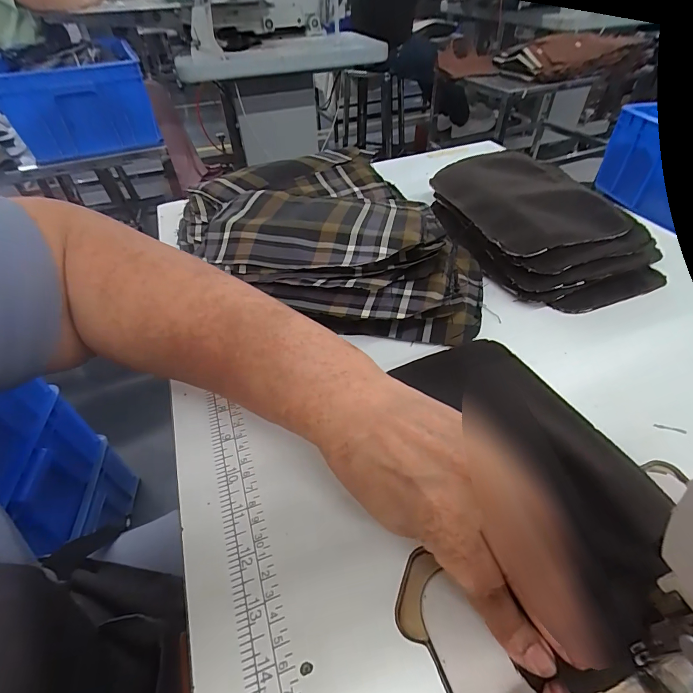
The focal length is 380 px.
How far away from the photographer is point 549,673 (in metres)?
0.164

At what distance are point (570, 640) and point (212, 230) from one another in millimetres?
371

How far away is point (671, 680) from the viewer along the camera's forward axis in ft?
0.522

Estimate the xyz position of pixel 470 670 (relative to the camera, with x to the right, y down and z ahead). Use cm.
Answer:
(5.7, 14.8, 17.2)

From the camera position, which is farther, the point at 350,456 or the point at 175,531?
the point at 175,531

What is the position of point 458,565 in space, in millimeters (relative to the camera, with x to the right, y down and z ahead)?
(47, 92, 159)

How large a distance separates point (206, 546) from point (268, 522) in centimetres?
3.6

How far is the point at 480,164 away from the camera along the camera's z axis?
0.448 metres

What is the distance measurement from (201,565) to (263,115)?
75.56 inches

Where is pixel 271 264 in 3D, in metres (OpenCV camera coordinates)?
(-0.063, -0.069, 0.316)

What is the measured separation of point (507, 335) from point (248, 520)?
242mm

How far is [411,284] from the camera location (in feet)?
1.022

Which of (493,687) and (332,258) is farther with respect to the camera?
(332,258)

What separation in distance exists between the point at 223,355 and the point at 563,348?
0.262m

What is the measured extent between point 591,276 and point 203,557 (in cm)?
35.9

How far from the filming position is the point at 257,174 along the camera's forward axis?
0.426 metres

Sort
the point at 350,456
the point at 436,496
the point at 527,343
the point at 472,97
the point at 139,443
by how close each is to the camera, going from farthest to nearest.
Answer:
the point at 472,97
the point at 139,443
the point at 527,343
the point at 350,456
the point at 436,496

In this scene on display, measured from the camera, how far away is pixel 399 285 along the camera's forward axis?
12.12 inches

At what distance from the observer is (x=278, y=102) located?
5.338 ft

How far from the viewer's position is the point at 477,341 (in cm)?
30.2

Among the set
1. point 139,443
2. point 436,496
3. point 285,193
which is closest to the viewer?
point 436,496

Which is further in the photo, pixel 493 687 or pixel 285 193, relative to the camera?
pixel 285 193

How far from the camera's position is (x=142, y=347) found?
0.227 metres
